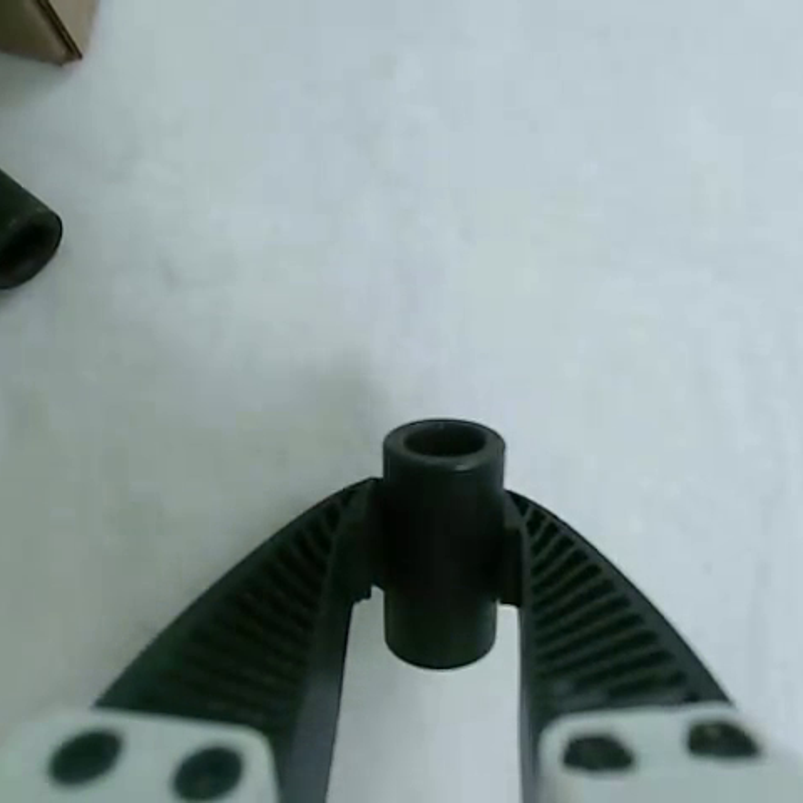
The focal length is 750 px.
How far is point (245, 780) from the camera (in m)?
0.070
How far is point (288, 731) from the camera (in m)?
0.078
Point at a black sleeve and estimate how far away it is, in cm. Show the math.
Pixel: (442, 485)
Opposite edges: (445, 668), (450, 421)
Span in the image = √((450 − 445)² + (668 − 421)²) = 247 px
True span ≈ 4.0 cm
Distance = focal length × true span / span in the image = 750 × 4.0 / 247 = 12.1 cm
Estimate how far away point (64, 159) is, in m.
0.151
